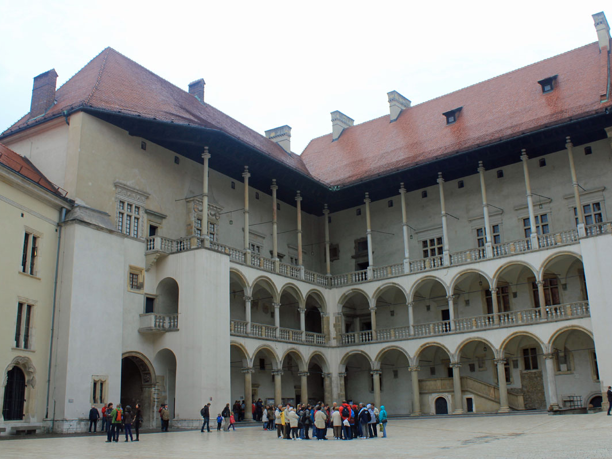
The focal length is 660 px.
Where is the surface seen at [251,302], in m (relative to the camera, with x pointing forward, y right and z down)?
(30.03, -2.48, 3.31)

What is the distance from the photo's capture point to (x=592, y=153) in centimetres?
2773

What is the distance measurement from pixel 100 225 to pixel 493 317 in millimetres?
16924

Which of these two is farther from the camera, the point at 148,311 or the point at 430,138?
the point at 430,138

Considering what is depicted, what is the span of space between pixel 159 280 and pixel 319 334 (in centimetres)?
930

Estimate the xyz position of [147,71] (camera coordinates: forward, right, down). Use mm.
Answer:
(30771, -7376, -7365)

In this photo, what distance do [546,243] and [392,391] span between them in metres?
10.6

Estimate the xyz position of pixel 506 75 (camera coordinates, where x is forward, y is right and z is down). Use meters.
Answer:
(34.64, 10.63, -8.16)

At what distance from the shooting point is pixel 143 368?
24183mm

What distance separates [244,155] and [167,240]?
5346 mm

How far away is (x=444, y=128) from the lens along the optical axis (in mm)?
33291

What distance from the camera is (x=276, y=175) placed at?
3062 cm

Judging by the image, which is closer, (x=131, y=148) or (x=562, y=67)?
(x=131, y=148)

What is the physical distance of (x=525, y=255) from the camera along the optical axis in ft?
89.6

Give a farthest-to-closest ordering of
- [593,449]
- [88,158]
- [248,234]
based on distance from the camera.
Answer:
[248,234], [88,158], [593,449]

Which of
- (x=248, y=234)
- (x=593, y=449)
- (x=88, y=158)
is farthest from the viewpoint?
(x=248, y=234)

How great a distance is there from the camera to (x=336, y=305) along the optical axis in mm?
32229

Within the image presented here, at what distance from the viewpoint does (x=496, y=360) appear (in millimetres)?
26979

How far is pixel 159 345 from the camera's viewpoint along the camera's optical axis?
955 inches

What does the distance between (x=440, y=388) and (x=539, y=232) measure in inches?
322

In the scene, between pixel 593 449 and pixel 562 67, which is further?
pixel 562 67

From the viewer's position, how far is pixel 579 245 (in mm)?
25835

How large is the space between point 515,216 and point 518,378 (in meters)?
7.21
